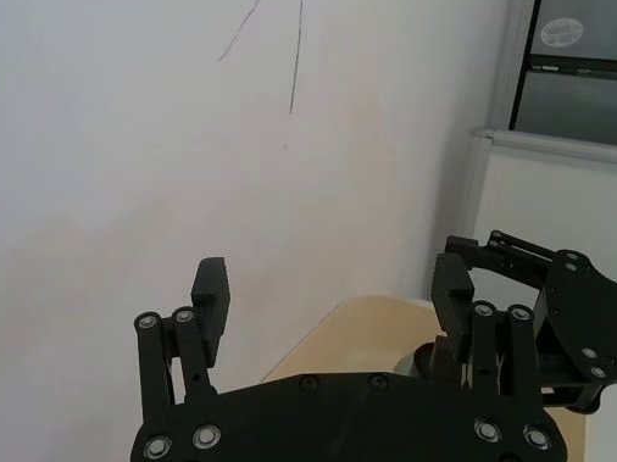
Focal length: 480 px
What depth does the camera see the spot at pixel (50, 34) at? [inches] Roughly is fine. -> Roughly 8 in.
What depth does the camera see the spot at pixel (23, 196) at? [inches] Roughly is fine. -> Roughly 8 in.
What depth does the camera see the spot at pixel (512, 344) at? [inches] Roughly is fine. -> Roughly 6 in.
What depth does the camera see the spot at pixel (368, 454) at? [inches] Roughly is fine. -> Roughly 4 in.
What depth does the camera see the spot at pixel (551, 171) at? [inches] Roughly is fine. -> Roughly 26 in.
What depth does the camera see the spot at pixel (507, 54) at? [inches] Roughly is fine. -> Roughly 31 in.
